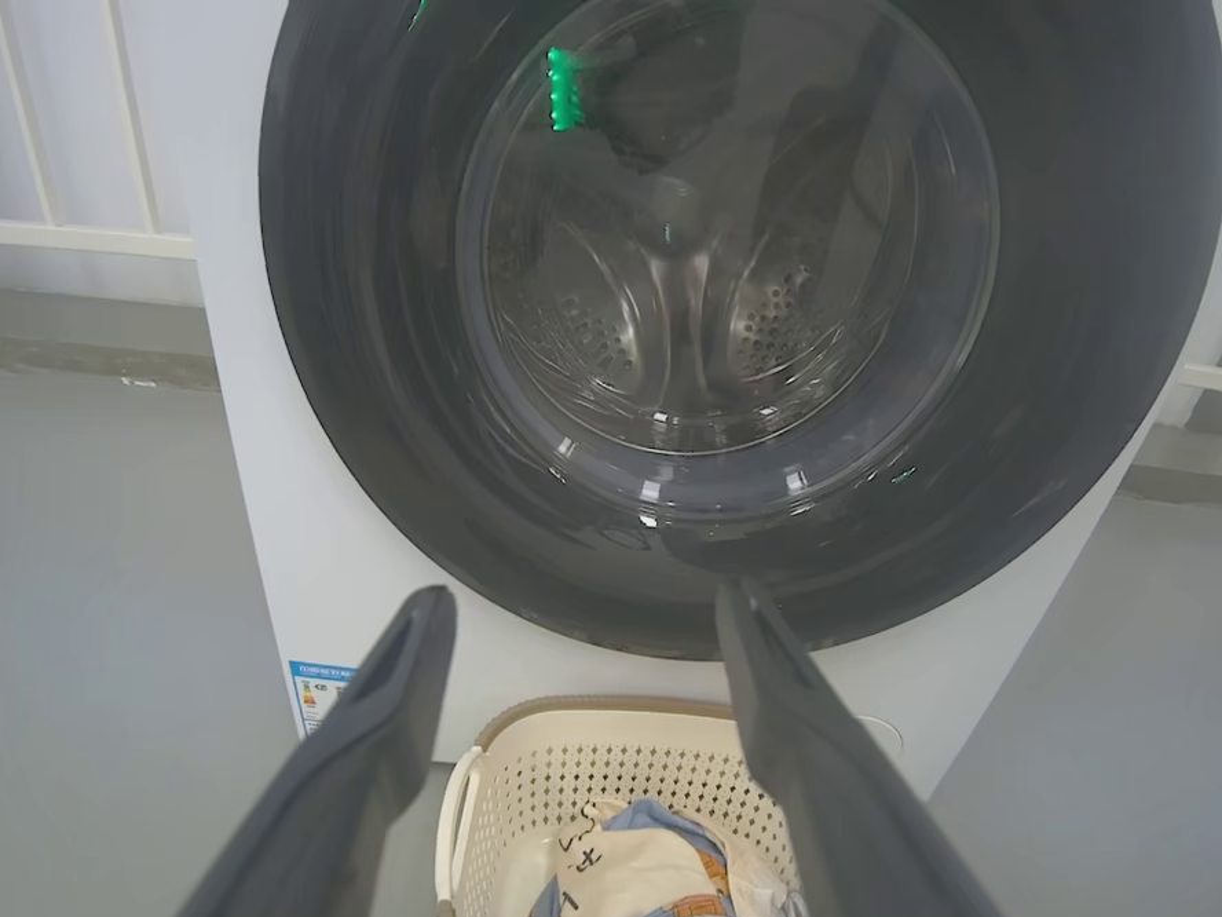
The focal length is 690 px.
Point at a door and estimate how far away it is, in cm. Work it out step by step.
Position in the image: (1101, 277)
Edge pixels: (280, 330), (1188, 330)
Size in pixels = 1188 - 280 = 908 px
True size ≈ 45.7 cm
Depth = focal length × true size / size in pixels = 690 × 45.7 / 908 = 34.7 cm
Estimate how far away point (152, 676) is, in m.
0.67
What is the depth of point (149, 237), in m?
1.14
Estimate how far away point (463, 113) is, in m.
0.33
